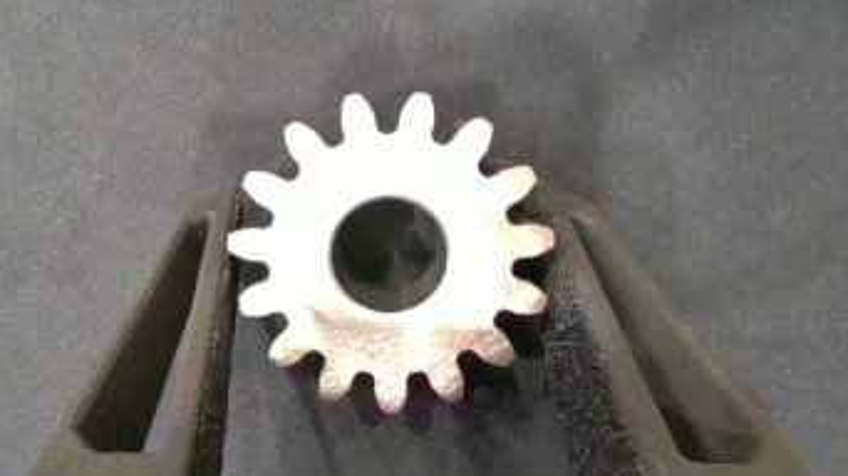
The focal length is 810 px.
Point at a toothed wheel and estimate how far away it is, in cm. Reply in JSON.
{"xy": [390, 249], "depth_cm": 12.2}
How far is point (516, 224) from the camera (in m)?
0.12
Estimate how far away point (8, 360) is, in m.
0.14
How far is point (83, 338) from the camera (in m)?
0.13
